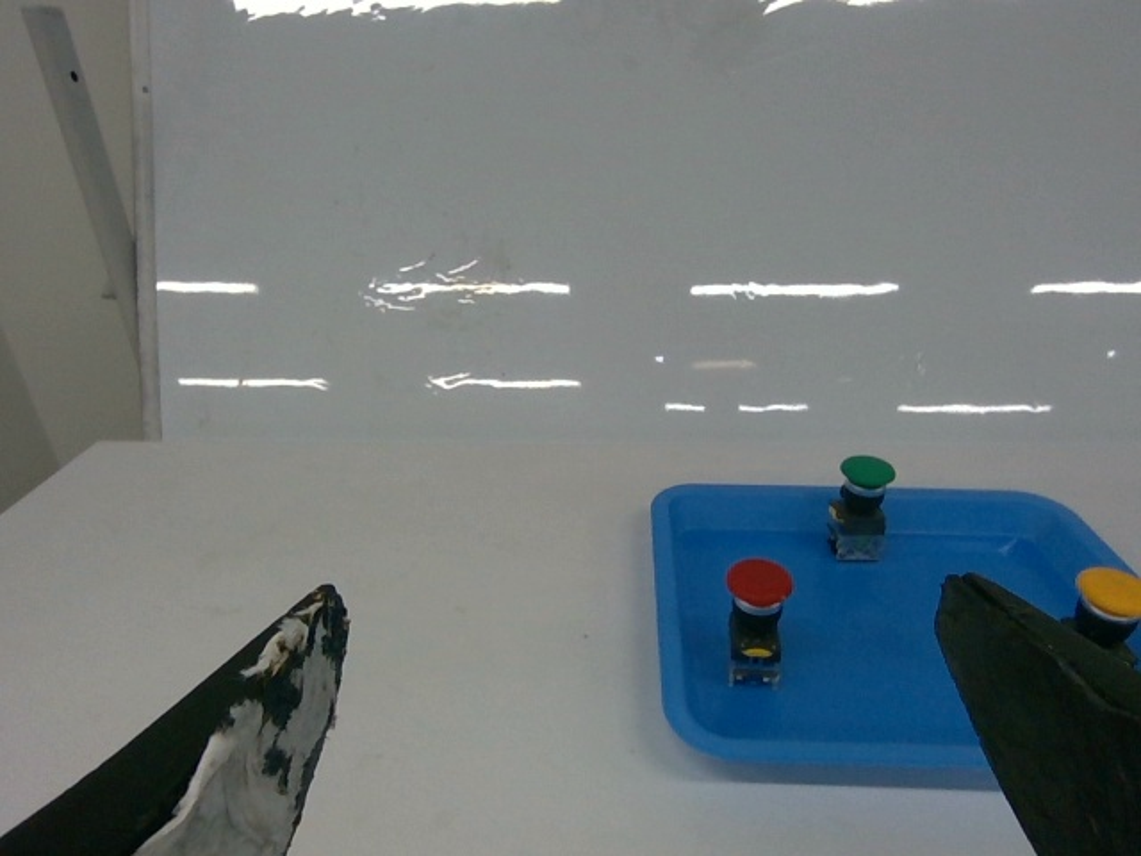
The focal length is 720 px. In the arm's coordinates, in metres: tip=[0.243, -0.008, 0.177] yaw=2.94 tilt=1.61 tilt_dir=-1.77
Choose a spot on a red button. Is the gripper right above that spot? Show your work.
Red button: at (758, 585)
Where the gripper would land: below the image
Error right in the image ≈ 0.093 m
Error up in the image ≈ 0.247 m
Image right, in the arm's axes = (cos(yaw), sin(yaw)) = (cos(2.94), sin(2.94)) = (-0.980, 0.200)
Image up, in the arm's axes = (-sin(yaw), cos(yaw)) = (-0.200, -0.980)
Move = error right × image right + error up × image up = 0.093 × (-0.980, 0.200) + 0.247 × (-0.200, -0.980) = (-0.141, -0.223) m
Goal = tip + move = (0.243, -0.008) + (-0.141, -0.223) = (0.102, -0.231) m
Distance to move = √((-0.141)² + (-0.223)²) = 0.264 m
Lined up (within 0.02 m)? 0.264 ≥ 0.02, so no
